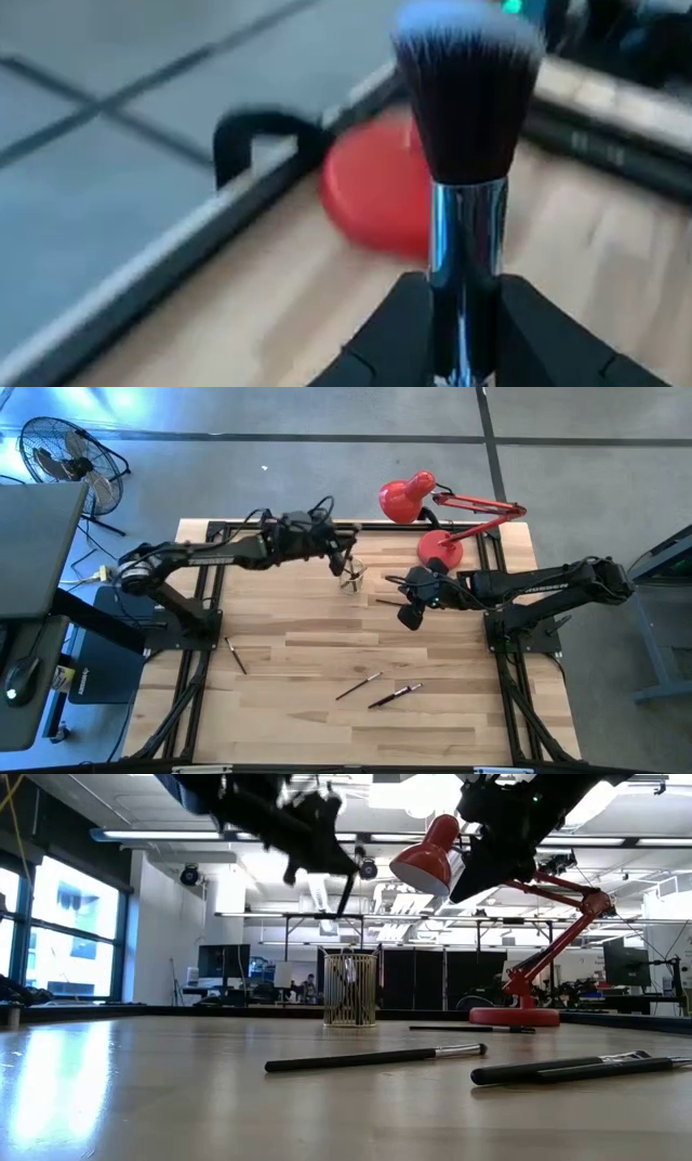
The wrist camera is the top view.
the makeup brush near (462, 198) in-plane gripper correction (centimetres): left: 0.3; up: 2.3
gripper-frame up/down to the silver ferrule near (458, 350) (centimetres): down: 0.3
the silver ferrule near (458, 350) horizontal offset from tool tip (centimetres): left: 0.3
